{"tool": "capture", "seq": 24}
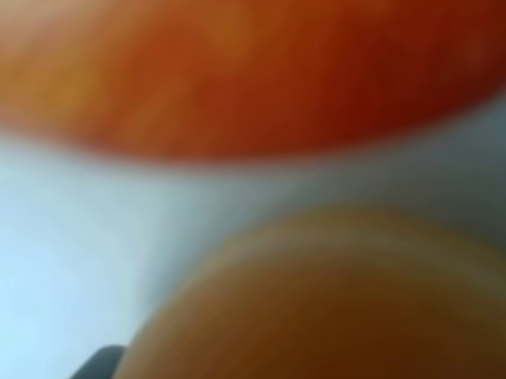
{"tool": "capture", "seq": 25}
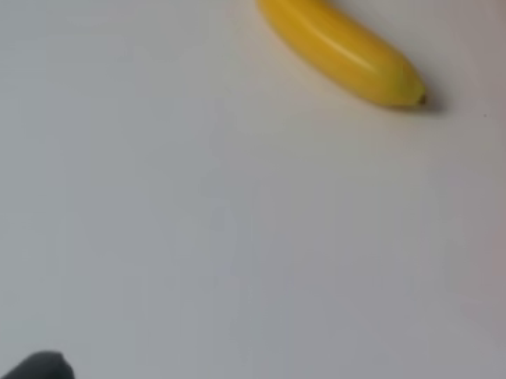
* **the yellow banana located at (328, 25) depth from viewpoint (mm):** 505
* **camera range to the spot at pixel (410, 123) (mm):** 493
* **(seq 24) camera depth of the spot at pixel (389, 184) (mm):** 131
